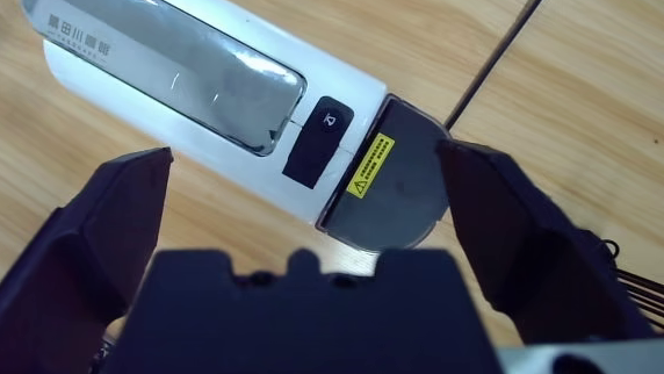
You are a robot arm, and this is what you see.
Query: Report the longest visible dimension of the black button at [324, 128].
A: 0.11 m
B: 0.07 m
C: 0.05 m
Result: C
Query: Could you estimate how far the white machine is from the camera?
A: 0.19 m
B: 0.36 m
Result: A
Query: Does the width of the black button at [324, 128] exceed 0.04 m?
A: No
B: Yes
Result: A
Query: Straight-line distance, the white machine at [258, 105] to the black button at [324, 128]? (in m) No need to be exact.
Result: 0.04 m.
